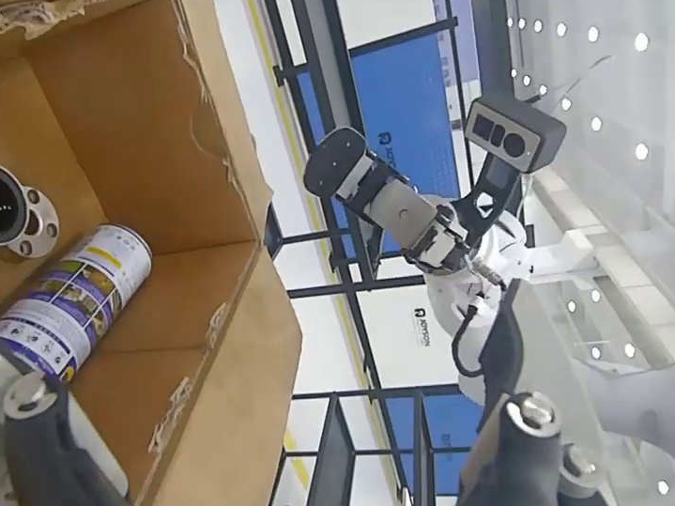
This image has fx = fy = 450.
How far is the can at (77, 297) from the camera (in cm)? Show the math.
True size ≈ 6.4 cm
Opposite edges: (42, 272), (111, 323)
Size in the image = √((111 - 42)² + (323 - 272)²) = 86 px
Distance from the camera = focal length × true size / size in the image = 450 × 6.4 / 86 = 33.5 cm
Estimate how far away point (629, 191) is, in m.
4.917
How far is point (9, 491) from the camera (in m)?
0.078
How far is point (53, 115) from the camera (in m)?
0.403
